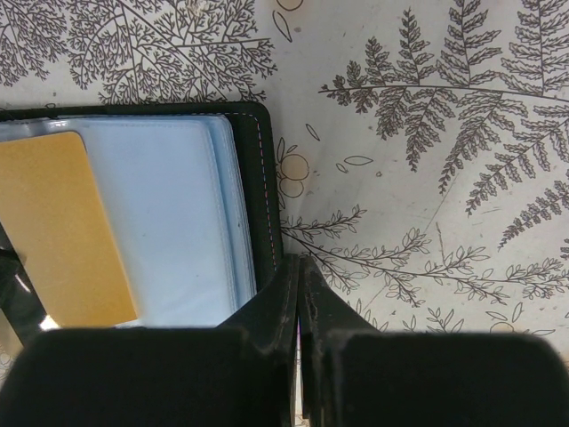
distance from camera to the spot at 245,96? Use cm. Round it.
I'd say 13 centimetres.
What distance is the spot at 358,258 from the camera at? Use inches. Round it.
I'd estimate 6 inches.
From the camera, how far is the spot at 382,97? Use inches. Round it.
Close to 5 inches.
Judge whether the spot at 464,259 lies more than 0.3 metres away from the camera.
No.
